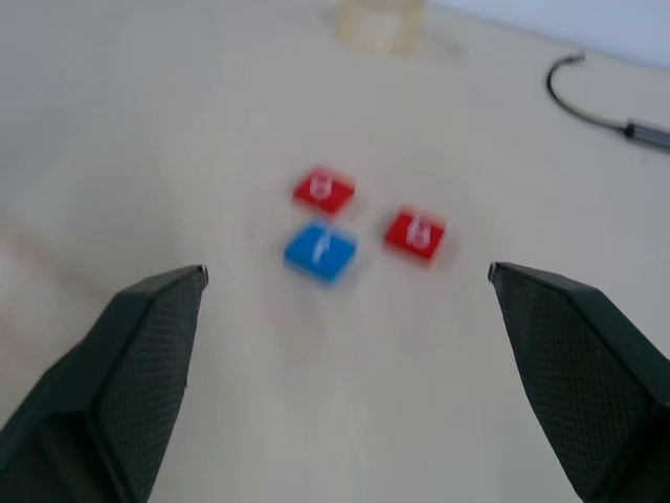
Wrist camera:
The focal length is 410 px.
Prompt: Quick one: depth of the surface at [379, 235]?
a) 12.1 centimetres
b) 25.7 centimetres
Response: b

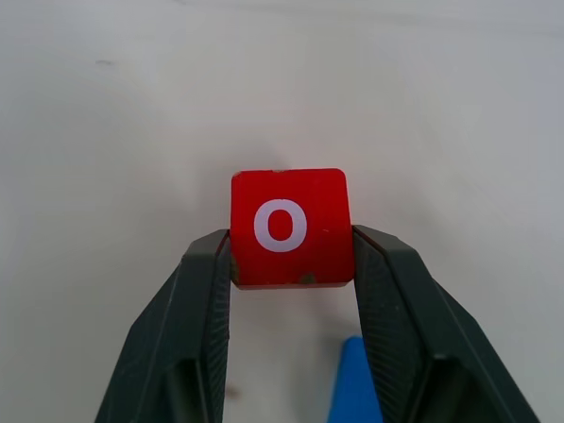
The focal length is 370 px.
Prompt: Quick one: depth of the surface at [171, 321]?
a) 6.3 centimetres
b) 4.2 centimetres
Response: a

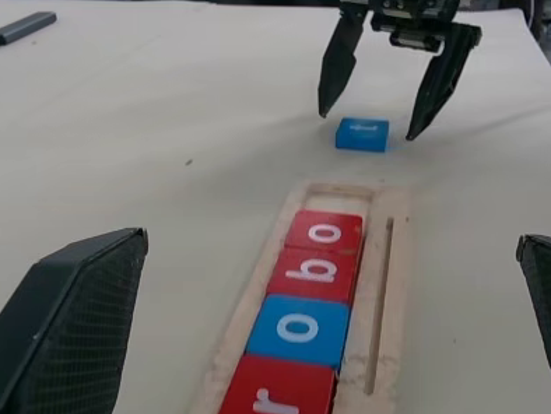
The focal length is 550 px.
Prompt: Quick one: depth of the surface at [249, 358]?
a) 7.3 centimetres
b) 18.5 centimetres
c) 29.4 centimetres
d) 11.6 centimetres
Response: b

